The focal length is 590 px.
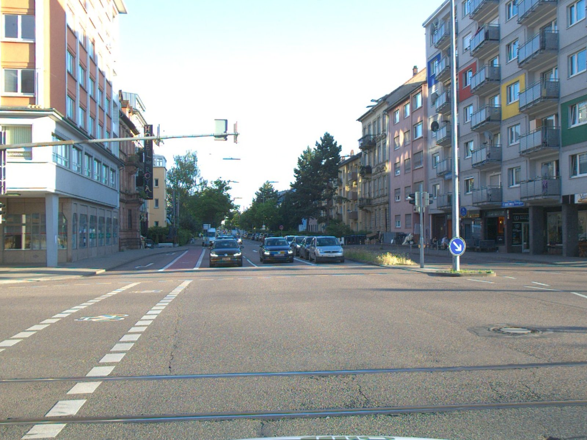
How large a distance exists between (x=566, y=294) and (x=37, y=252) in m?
34.5

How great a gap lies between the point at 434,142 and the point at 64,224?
3205 cm

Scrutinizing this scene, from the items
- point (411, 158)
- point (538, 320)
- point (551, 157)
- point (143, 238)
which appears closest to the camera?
point (538, 320)

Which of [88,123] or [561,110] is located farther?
[88,123]

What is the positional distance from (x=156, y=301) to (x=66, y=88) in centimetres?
3123

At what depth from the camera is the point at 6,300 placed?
13494 millimetres

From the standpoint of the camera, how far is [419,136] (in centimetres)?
5798

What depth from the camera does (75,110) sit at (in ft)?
135

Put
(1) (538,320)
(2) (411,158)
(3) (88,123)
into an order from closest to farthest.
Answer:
(1) (538,320) → (3) (88,123) → (2) (411,158)

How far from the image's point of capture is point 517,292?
41.0 ft

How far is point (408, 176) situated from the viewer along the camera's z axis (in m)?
61.5

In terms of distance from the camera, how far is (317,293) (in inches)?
508

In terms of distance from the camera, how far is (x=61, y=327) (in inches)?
365

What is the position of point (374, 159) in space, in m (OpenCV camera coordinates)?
(10.36, -7.35, 75.40)

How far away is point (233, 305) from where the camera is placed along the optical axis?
11072mm

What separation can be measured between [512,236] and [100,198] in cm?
3203

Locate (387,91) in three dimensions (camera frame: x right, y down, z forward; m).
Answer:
(11.32, -14.72, 70.82)

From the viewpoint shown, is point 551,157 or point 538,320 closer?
point 538,320

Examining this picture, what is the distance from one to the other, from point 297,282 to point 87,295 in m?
5.24

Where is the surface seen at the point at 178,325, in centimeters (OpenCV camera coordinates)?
(-175, 152, 906)

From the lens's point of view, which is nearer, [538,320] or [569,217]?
[538,320]

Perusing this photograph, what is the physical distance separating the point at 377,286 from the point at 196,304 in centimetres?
483

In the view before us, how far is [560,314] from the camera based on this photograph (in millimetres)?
9493
